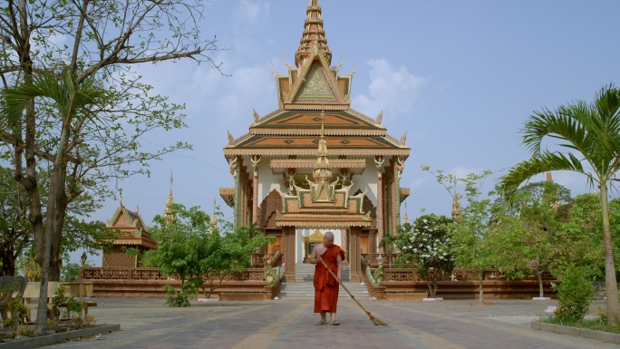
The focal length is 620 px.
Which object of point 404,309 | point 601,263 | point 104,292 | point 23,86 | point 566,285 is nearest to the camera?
point 23,86

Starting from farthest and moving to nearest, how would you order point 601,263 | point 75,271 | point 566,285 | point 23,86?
point 75,271 → point 601,263 → point 566,285 → point 23,86

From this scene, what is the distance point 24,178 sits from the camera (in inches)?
363

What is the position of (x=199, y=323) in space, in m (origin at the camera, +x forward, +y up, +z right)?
(11.51, -2.75, -2.03)

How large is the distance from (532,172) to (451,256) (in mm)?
12786

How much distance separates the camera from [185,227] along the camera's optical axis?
18.6 meters

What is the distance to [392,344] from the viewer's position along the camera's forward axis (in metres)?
7.58

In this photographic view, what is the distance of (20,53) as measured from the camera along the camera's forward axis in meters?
9.59

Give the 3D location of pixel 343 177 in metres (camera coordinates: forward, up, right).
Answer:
(37.41, -0.16, 2.04)

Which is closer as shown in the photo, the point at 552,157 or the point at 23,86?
the point at 23,86

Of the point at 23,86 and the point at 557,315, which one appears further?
the point at 557,315

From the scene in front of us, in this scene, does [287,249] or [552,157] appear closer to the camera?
[552,157]

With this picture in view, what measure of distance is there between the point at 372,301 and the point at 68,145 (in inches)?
551

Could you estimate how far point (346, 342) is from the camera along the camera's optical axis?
7832 mm

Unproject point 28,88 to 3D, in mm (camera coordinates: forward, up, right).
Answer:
(8500, 1175, -3840)

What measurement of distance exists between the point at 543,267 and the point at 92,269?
60.1 ft

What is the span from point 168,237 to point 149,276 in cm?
865

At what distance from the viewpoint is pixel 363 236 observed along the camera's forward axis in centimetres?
3731

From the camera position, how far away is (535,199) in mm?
23875

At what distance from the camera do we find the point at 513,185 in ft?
37.3

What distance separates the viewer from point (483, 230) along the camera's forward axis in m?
22.0

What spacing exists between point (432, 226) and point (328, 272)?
1419cm

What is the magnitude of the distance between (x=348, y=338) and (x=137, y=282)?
19141 mm
